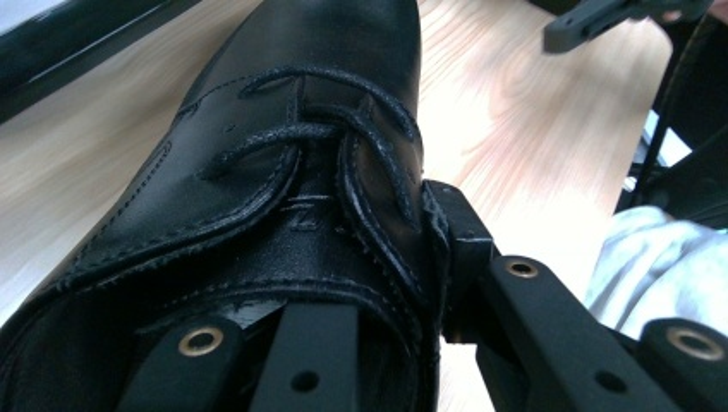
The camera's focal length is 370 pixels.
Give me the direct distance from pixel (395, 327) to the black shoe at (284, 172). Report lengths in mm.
37 mm.
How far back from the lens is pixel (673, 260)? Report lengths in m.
0.28 m.
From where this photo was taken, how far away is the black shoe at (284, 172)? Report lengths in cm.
8 cm.
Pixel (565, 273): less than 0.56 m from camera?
Yes.
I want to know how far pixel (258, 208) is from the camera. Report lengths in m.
0.07 m.
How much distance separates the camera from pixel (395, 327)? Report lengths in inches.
3 in.
